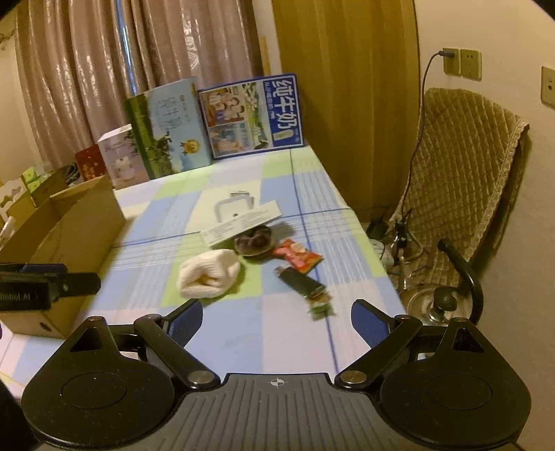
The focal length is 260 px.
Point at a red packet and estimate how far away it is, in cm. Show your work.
Position in the image: (298, 258)
Endpoints: (291, 266), (302, 245)
Size in pixels = sqrt((302 - 291)^2 + (266 - 245)^2) = 24 px
True size ≈ 3.5 cm
Depth = focal length * true size / size in pixels = 260 * 3.5 / 24 = 37.9 cm
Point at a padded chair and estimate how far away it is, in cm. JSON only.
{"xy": [458, 187], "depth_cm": 59.9}
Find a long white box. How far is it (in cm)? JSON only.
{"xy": [241, 224], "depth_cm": 39.0}
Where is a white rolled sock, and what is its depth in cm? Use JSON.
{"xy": [208, 274], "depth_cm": 32.6}
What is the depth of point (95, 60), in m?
1.09
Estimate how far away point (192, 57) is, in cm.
121.0
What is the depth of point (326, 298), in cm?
30.4
